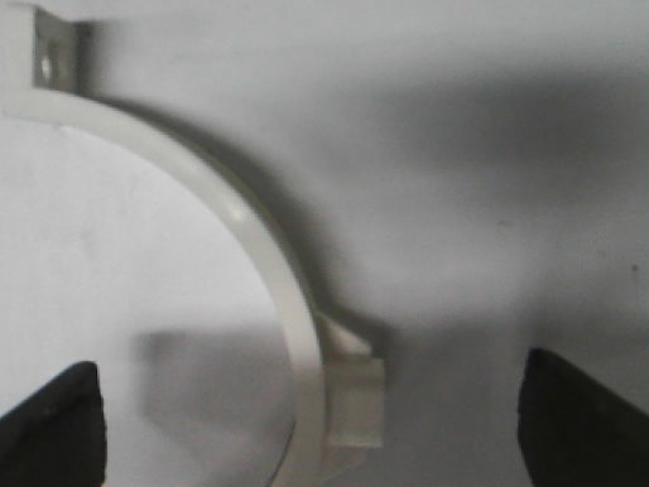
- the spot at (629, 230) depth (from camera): 140 mm.
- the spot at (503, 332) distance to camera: 142 mm.
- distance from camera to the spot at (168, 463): 145 mm.
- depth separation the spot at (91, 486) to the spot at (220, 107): 31 mm.
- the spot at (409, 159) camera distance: 138 mm.
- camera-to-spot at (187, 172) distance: 119 mm.
